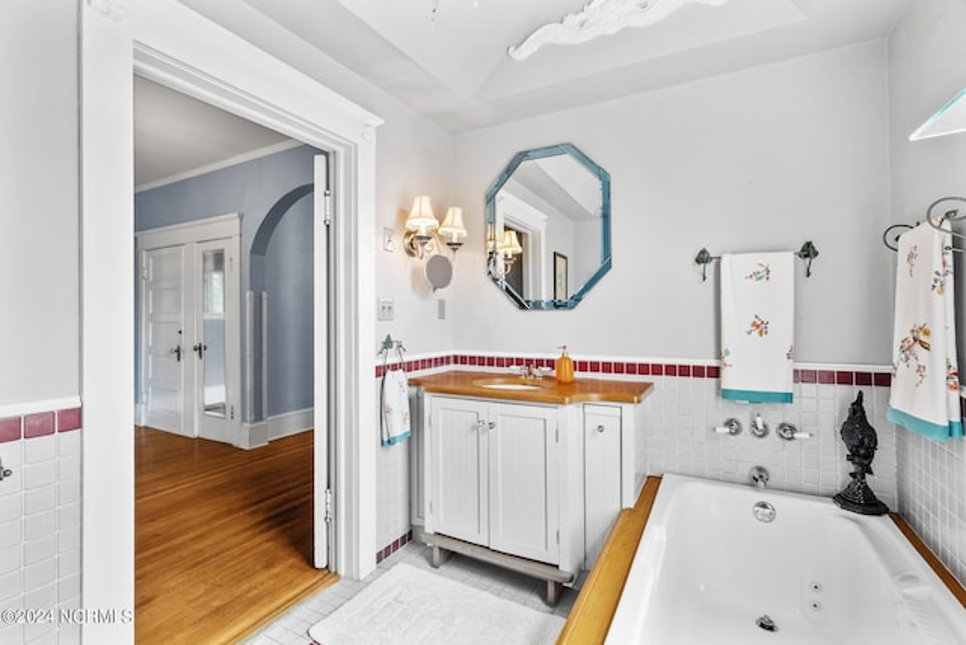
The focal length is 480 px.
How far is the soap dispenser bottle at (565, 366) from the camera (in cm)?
241.2
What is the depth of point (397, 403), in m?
2.273
